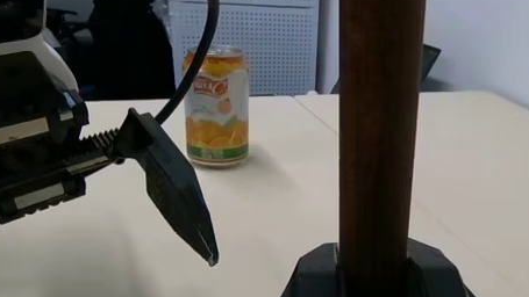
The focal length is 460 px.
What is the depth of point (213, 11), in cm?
23.1
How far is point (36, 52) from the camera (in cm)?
16.0
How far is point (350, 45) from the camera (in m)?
0.068
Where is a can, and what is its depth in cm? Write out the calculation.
Location: (215, 101)
Edges: (216, 46), (216, 165)
Size in pixels = 165 - 46 = 119 px
Real size ≈ 10.9 cm
Depth = focal length * real size / size in pixels = 460 * 10.9 / 119 = 42.1 cm
